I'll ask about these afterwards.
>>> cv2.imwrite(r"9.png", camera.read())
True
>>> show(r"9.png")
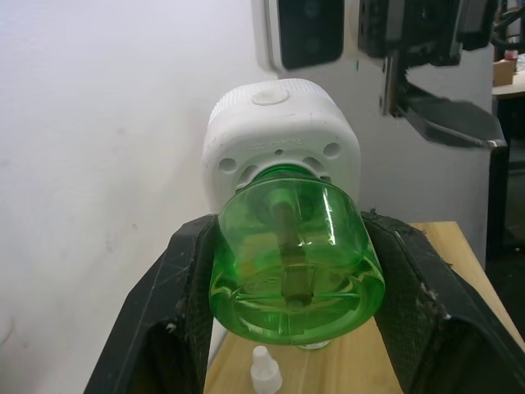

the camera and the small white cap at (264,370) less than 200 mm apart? no
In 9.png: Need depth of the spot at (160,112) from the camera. Depth: 300 mm.
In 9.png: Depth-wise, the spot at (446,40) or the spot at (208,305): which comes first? The spot at (208,305), I think.
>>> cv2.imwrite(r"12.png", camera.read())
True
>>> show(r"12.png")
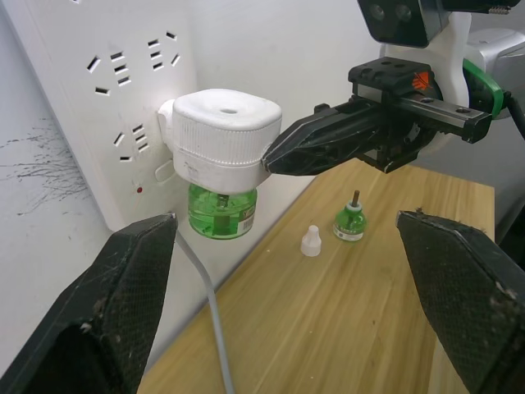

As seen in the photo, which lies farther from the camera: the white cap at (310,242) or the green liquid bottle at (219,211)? The white cap is the more distant one.
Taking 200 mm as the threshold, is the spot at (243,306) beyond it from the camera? yes
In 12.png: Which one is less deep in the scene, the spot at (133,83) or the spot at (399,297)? The nearer one is the spot at (133,83).
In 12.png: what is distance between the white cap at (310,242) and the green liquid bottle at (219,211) roughly 246 mm
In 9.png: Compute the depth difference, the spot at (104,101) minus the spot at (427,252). The spot at (104,101) is farther by 171 mm.
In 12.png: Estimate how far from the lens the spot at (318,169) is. Roughly 168 mm from the viewpoint.
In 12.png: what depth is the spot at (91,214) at The spot at (91,214) sits about 205 mm away.
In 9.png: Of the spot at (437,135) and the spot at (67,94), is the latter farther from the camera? yes
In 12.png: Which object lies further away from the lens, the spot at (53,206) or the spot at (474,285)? It's the spot at (53,206).
